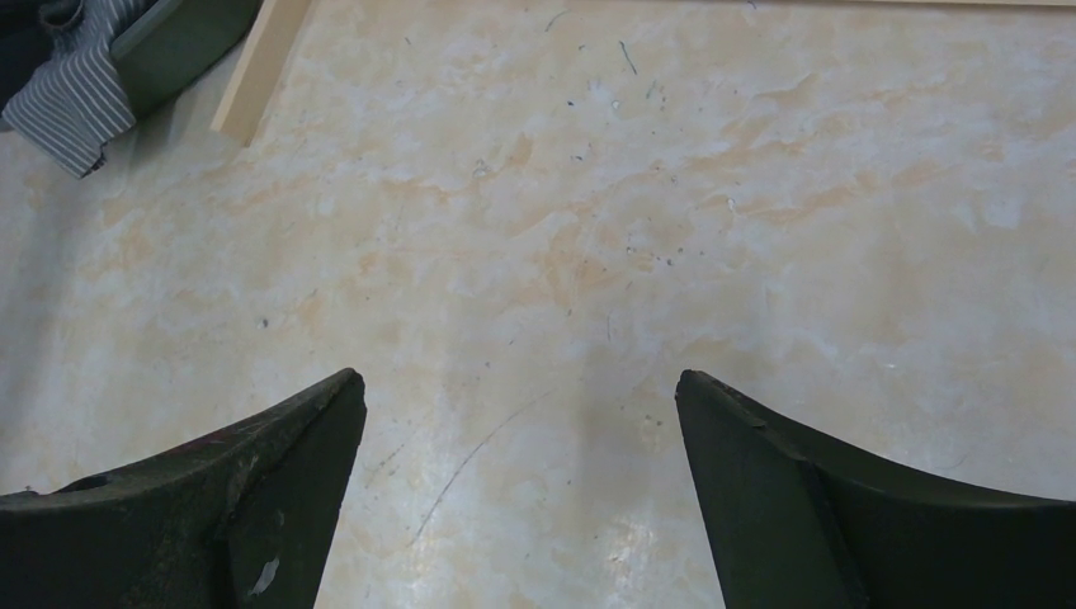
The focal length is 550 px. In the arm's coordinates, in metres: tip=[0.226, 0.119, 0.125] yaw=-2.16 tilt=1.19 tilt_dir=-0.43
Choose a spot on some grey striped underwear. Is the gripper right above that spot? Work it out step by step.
Grey striped underwear: pixel (69, 113)
Spot straight below the gripper: (619, 420)
Offset right in the picture: about -0.367 m
Offset up in the picture: about 0.216 m
Picture right, in the arm's axes = (cos(yaw), sin(yaw)) = (cos(-2.16), sin(-2.16)) = (-0.556, -0.831)
Picture up, in the arm's axes = (-sin(yaw), cos(yaw)) = (0.831, -0.556)
Move = offset right * picture right + offset up * picture up = -0.367 * (-0.556, -0.831) + 0.216 * (0.831, -0.556) = (0.384, 0.185) m
New position = tip + move = (0.226, 0.119) + (0.384, 0.185) = (0.610, 0.304) m
Length of the move = sqrt(0.384^2 + 0.185^2) = 0.426 m
Lined up (within 0.02 m)? 0.426 >= 0.02, so no
